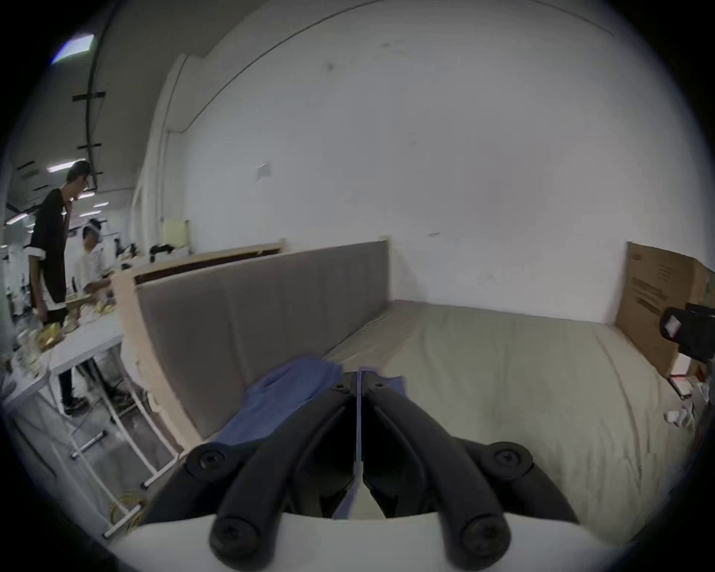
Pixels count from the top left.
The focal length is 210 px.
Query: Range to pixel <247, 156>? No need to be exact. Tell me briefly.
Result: Pixel <247, 156> sits about 1.7 m away.
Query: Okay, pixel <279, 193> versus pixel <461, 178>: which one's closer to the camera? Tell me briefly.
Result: I'd say pixel <461, 178>.
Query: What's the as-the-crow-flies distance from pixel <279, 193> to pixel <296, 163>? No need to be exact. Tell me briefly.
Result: About 0.3 m.
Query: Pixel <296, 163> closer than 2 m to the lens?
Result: Yes.
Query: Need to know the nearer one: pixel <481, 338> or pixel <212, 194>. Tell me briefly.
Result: Closer: pixel <481, 338>
